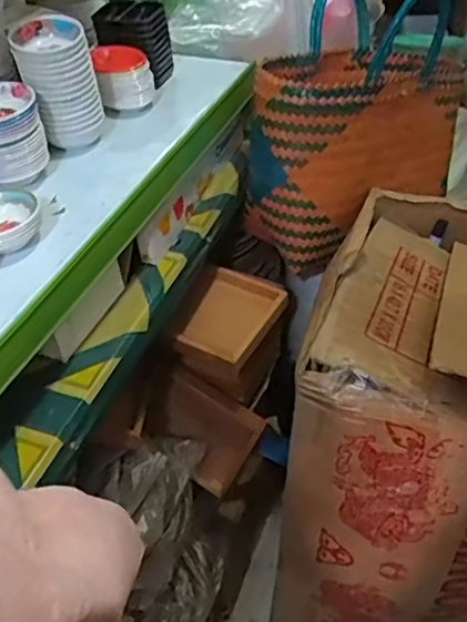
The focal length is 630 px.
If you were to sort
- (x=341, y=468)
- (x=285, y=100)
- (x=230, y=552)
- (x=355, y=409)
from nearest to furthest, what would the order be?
(x=355, y=409) → (x=341, y=468) → (x=285, y=100) → (x=230, y=552)

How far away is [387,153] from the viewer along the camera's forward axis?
3.085ft

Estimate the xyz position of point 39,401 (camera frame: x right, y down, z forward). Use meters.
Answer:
(-0.217, 0.102, 0.720)

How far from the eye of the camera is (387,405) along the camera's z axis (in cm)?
69.7

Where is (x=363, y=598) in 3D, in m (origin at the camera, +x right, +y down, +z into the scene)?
(0.190, 0.420, 0.934)

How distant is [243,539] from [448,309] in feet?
2.49

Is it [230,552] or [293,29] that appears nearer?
[293,29]

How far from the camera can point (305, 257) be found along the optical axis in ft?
3.22

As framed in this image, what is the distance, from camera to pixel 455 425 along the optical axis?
2.256ft

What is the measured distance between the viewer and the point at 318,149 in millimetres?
879

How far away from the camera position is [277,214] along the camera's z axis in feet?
3.16

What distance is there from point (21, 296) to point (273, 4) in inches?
29.38

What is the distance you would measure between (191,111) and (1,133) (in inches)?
10.44

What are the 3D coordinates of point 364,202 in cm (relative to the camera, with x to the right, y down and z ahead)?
(19.8, -16.5, 94.2)

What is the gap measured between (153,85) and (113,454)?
536 mm

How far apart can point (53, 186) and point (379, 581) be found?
2.281 ft

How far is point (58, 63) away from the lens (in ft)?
2.51

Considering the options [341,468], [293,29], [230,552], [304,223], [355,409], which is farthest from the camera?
[230,552]

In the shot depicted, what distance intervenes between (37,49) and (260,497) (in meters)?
0.94

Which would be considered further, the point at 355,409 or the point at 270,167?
the point at 270,167

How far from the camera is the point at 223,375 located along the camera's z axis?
106.3 centimetres

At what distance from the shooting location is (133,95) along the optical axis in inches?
35.14

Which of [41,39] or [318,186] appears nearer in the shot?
[41,39]
